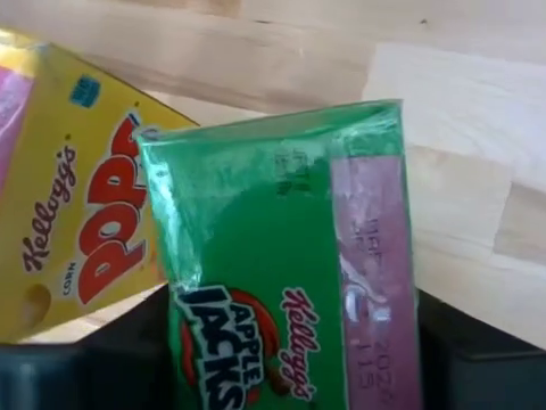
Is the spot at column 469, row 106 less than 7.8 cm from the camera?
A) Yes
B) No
B
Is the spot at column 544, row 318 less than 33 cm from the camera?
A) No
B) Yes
B
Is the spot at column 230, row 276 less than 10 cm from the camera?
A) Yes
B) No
A
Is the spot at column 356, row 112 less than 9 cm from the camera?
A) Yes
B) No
A
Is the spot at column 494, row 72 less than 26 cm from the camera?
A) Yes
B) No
A
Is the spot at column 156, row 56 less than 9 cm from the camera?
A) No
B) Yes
A
